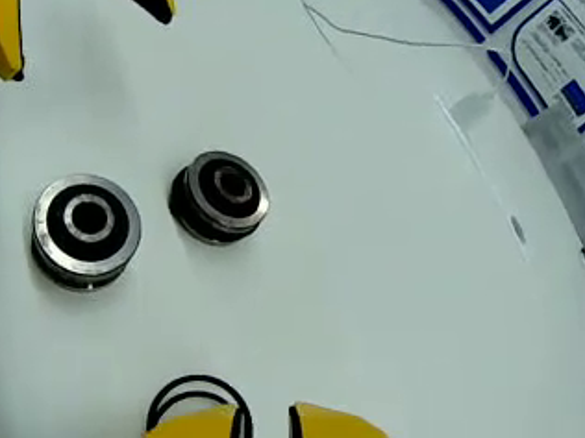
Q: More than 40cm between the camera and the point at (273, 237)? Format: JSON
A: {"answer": false}
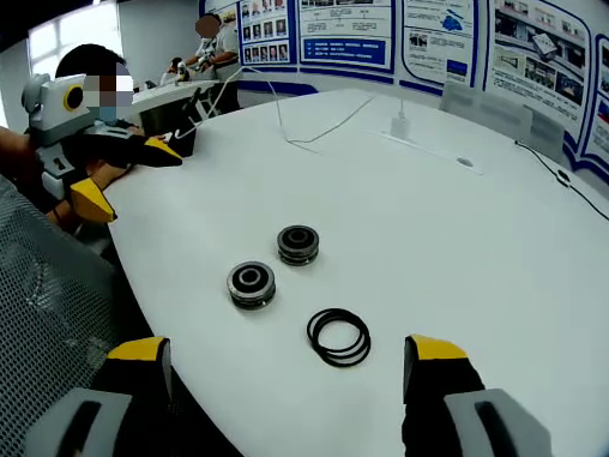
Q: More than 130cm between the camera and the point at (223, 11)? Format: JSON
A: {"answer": true}
